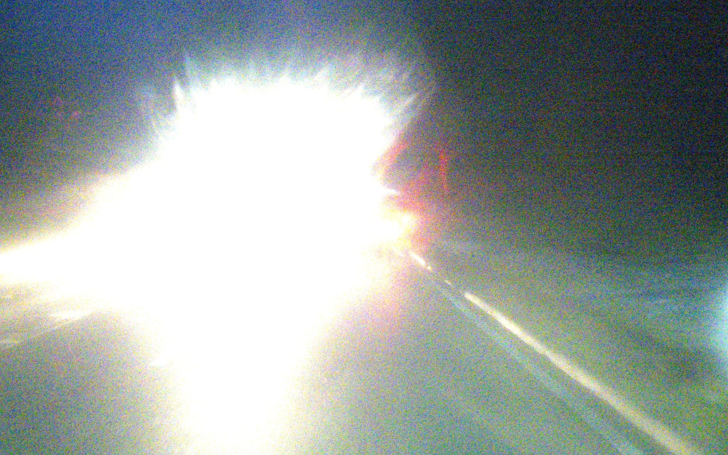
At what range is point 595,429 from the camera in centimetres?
923

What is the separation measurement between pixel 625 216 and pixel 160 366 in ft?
85.7

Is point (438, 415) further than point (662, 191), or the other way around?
point (662, 191)

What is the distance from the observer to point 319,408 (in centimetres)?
966

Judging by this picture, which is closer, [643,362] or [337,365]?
[643,362]

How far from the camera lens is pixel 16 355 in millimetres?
12815

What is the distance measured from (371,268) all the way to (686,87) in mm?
8305

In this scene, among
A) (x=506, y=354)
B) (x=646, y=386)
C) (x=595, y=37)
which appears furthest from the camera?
(x=595, y=37)

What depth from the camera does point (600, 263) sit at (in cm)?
2353

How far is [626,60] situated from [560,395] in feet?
84.6

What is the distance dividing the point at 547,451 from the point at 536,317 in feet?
25.3

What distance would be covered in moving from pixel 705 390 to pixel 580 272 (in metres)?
13.8

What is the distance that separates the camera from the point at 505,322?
665 inches

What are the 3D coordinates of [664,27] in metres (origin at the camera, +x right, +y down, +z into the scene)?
(7.47, -4.93, 35.20)

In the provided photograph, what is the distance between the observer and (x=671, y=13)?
35800 millimetres

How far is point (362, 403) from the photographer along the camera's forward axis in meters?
9.81

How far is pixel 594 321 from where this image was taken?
45.1ft

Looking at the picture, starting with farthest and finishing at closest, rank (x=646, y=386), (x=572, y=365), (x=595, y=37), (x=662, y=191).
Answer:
(x=595, y=37) → (x=662, y=191) → (x=572, y=365) → (x=646, y=386)

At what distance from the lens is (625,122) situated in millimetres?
35853

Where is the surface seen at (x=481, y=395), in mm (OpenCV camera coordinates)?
(853, 1207, 10239)

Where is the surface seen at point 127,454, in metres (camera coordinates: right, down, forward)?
(-1.31, 1.25, 7.80)

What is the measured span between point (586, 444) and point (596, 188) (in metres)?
31.6
